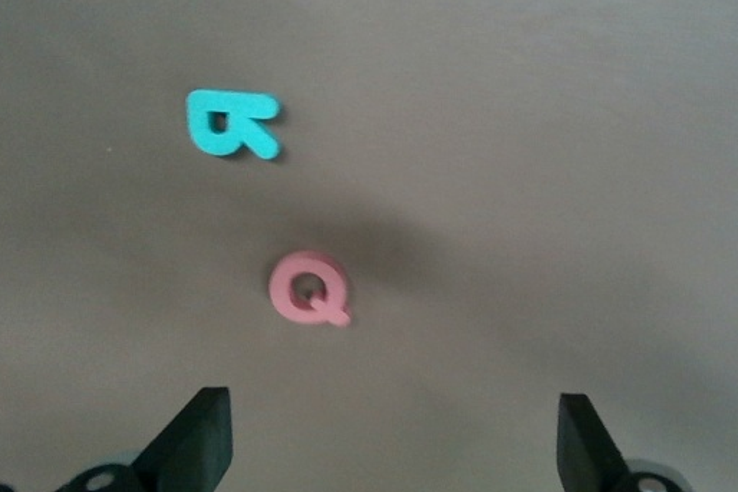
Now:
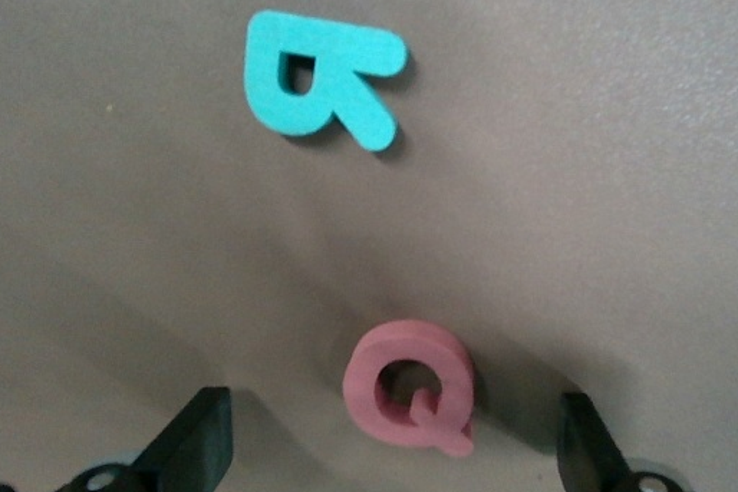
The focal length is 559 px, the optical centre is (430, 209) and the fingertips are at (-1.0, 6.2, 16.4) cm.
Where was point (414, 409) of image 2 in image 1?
[313, 301]
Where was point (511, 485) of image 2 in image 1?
[379, 339]
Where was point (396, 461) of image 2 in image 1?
[307, 330]
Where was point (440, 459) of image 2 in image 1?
[331, 327]
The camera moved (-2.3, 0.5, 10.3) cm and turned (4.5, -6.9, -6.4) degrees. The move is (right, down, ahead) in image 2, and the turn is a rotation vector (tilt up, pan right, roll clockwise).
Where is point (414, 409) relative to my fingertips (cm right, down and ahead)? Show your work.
Match in image 1: (313, 301)
Lens distortion: small
Corrected for the turn = (313, 301) rotated by (-4.5, 6.9, 6.4) degrees = (369, 335)
Parallax in y = 335 - 409 = -74 px
Pixels from centre = 335 - 209 = 126 px
Depth = (focal length * move down - pixels from centre * move ahead) / parallax = (559 * 0.5 - 126 * 10.3) / (-74) = (279.5 - 1297.8) / (-74) = -1018.3 / (-74) = 13.8 cm
Right of the camera = (x - centre x) * depth / focal length = (414 - 430) * 13.8 / 559 = -0.4 cm
Down from the camera = (y - centre y) * depth / focal length = (409 - 209) * 13.8 / 559 = 4.9 cm
Offset = (right, down, depth) - fingertips = (-0.4, 4.9, 13.8) - (-1.0, 6.2, 16.4) = (0.6, -1.3, -2.6) cm
Between the fingers? maybe
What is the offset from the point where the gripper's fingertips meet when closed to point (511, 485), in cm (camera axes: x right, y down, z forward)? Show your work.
Match in image 1: (379, 339)
Lens distortion: small
Corrected for the turn = (379, 339) rotated by (-4.5, 6.9, 6.4) degrees = (429, 382)
Parallax in y = 382 - 485 = -103 px
Pixels from centre = 382 - 209 = 173 px
Depth = (focal length * move down - pixels from centre * move ahead) / parallax = (559 * 0.5 - 173 * 10.3) / (-103) = (279.5 - 1781.9) / (-103) = -1502.4 / (-103) = 14.6 cm
Right of the camera = (x - centre x) * depth / focal length = (511 - 430) * 14.6 / 559 = 2.1 cm
Down from the camera = (y - centre y) * depth / focal length = (485 - 209) * 14.6 / 559 = 7.2 cm
Offset = (right, down, depth) - fingertips = (2.1, 7.2, 14.6) - (-1.0, 6.2, 16.4) = (3.1, 1.0, -1.8) cm
Between the fingers? maybe
